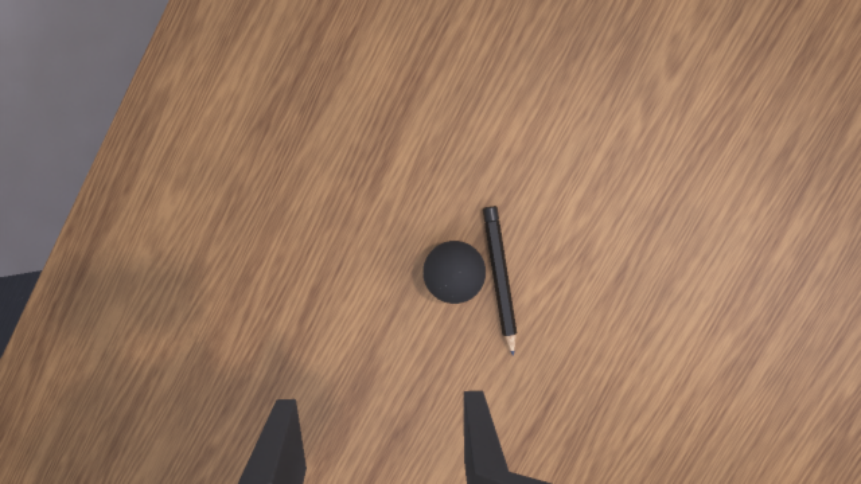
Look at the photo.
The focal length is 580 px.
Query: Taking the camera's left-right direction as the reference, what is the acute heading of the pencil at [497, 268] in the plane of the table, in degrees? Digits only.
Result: 81
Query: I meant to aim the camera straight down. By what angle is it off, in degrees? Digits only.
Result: 5
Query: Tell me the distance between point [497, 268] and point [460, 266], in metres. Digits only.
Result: 0.040
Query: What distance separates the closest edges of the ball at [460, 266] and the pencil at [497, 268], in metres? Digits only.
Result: 0.008
